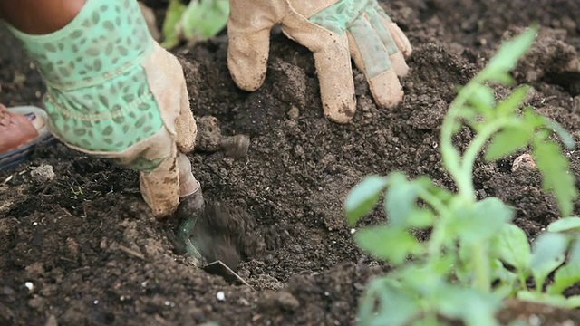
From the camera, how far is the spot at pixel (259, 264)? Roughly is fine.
It's roughly 33 in from the lens.
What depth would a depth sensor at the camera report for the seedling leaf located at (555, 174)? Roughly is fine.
27 in from the camera.
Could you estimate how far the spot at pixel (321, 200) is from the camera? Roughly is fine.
35 in or so.
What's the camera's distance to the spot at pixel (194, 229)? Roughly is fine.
Around 34 in.
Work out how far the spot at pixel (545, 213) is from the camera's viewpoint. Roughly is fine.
The depth is 33 in.
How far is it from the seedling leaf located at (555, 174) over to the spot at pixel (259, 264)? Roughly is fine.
Around 10 in, point to point.
